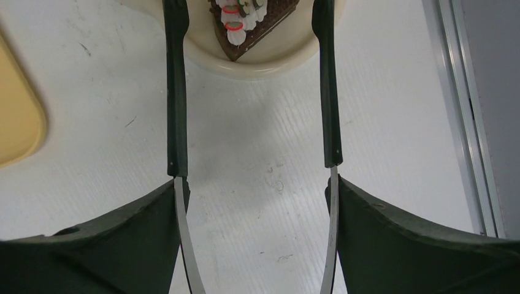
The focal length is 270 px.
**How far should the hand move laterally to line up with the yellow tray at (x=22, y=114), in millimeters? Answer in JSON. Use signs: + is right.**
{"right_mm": -199}

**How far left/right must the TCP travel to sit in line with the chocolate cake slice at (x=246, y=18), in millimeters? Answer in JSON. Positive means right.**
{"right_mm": -9}

